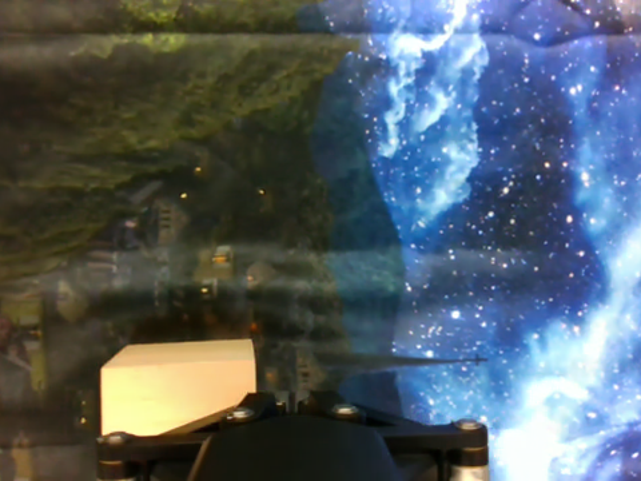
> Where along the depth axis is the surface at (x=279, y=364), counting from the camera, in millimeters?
219 millimeters.
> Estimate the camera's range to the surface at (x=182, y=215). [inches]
8.4 inches.
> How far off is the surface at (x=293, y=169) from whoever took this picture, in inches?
8.7 inches.
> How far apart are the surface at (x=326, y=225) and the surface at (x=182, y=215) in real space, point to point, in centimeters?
5.2 centimeters.
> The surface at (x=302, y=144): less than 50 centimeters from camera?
Yes.
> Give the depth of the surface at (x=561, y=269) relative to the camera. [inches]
9.2 inches.
